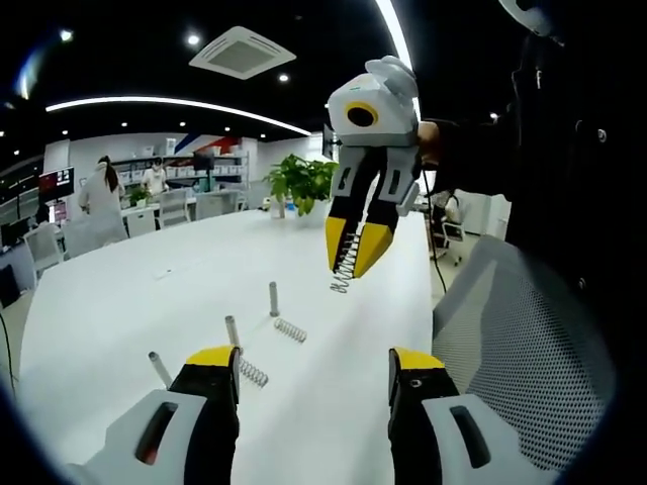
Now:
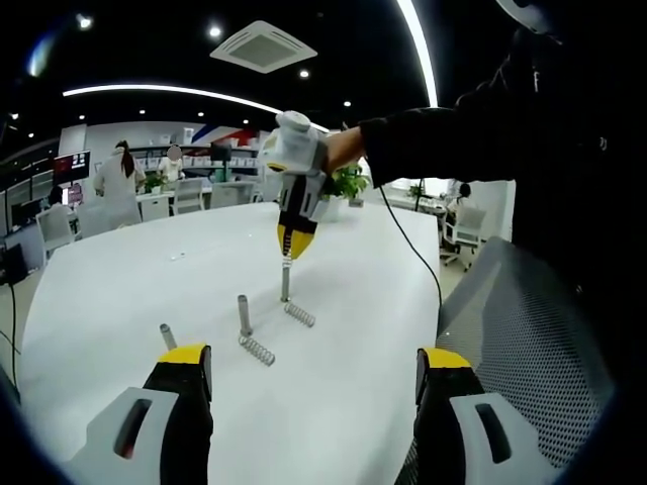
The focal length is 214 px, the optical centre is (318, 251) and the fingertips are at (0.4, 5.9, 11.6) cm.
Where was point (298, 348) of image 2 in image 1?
[291, 365]
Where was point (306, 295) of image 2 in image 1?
[296, 309]
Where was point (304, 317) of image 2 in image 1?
[295, 333]
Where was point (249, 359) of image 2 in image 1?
[242, 381]
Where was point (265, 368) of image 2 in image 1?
[258, 389]
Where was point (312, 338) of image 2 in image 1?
[305, 355]
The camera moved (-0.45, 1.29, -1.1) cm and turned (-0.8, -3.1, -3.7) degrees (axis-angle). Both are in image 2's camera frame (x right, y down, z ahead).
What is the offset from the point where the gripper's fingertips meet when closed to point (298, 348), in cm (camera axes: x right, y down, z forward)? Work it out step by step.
Match in image 1: (291, 365)
Lens distortion: too large to triangulate
Depth ≈ 24.9 cm
Right of the camera ≈ -2.5 cm
Down from the camera ≈ 12.1 cm
From the fingertips = (right, down, depth) − fingertips = (-2.5, 12.1, 24.9) − (0.4, 5.9, 11.6) = (-2.9, 6.2, 13.3) cm
Is that point where the fingertips would close? no
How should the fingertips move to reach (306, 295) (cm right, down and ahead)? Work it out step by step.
Match in image 1: (296, 309)
Lens distortion: small
Without the rotation = (296, 309) rotated by (0.8, 3.1, 3.7) degrees = (304, 304)
Disparity in y = 304 − 295 = 9 px, too small to triangulate
Depth ≈ 37.1 cm
Right of the camera ≈ -2.1 cm
Down from the camera ≈ 7.8 cm
From the fingertips = (right, down, depth) − fingertips = (-2.1, 7.8, 37.1) − (0.4, 5.9, 11.6) = (-2.5, 1.9, 25.5) cm
Is that point where the fingertips would close? no
